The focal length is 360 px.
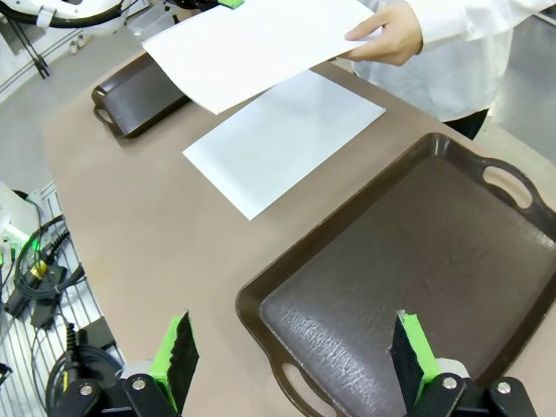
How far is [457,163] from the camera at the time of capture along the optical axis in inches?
19.01

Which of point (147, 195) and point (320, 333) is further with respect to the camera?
point (147, 195)

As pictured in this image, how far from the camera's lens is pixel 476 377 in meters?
0.33

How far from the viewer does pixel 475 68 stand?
590mm

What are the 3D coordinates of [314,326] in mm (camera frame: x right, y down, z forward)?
(42, 138, 407)

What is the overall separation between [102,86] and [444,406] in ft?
3.13

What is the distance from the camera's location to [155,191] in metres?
0.59

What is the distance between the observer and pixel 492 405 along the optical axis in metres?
0.08

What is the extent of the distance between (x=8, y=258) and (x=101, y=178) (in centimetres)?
37.9

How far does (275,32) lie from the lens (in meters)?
0.45

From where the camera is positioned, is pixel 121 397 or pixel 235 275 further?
pixel 235 275

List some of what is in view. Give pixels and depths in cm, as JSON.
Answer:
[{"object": "flat sheet", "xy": [282, 137], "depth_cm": 59.8}, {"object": "held sheet", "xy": [255, 31], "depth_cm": 45.5}]

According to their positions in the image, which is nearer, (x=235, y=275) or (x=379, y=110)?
(x=235, y=275)

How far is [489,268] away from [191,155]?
0.50 m

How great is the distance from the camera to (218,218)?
533 millimetres

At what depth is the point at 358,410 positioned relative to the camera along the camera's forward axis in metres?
0.34

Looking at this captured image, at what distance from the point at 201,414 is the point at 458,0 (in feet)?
2.07

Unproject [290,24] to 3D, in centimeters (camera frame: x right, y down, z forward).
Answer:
(1.6, -25.4, 45.8)
